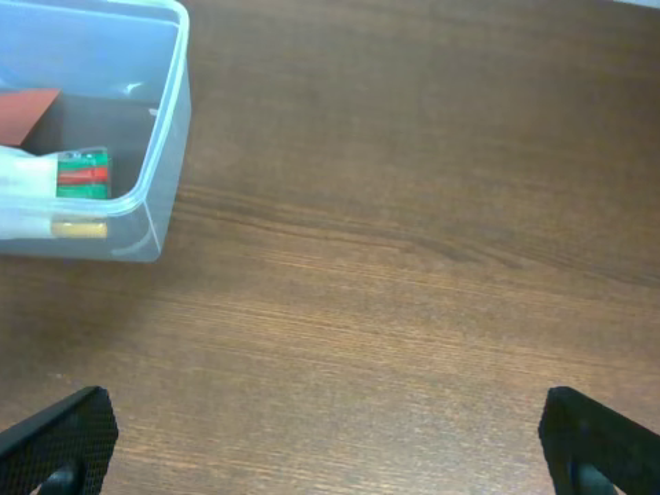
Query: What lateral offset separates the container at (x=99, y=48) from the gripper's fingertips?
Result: Left: 0.185 m.
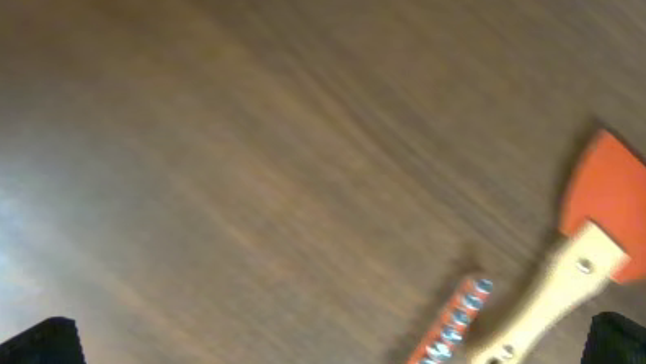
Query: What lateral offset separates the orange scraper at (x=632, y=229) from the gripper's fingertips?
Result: Right: 0.196 m.
